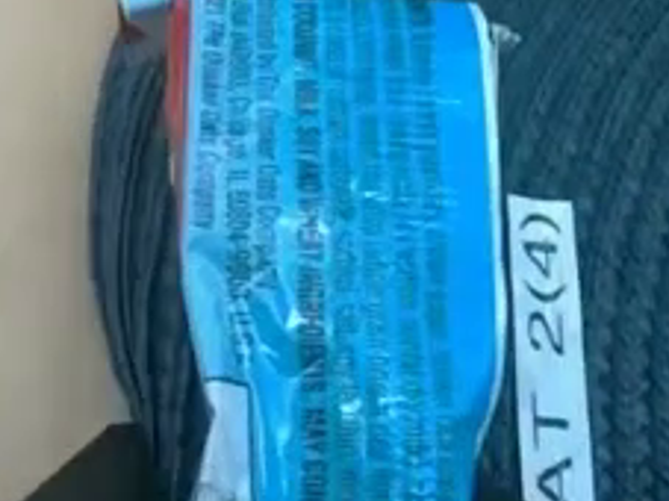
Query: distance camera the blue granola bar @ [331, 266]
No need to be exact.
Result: 0.09m
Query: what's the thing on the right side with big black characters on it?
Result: a white paper label
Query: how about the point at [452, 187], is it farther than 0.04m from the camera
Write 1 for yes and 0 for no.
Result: 1
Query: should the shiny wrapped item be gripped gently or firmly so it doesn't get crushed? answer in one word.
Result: gently
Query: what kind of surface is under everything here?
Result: it's a dark, woven-looking textured mat or basket with ridged rows.
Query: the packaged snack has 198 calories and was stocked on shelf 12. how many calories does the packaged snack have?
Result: 198 calories
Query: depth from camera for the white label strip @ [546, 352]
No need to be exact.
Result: 0.12m
